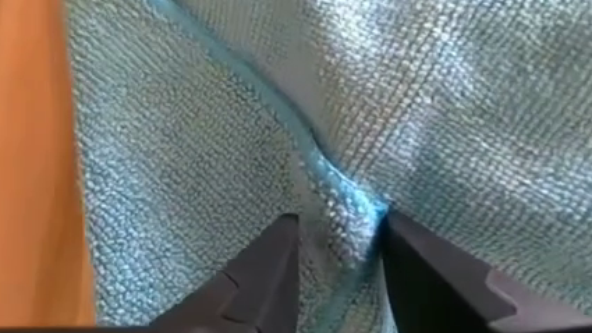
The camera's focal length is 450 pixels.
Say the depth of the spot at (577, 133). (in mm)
Roughly 104 mm.
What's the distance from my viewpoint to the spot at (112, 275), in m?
Roughly 0.121 m.
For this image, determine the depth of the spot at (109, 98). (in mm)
Roughly 127 mm.
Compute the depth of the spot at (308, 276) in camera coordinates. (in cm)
Roughly 11.0 cm.
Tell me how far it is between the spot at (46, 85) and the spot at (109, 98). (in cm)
Roughly 2.1 cm.
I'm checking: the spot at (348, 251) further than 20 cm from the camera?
No.
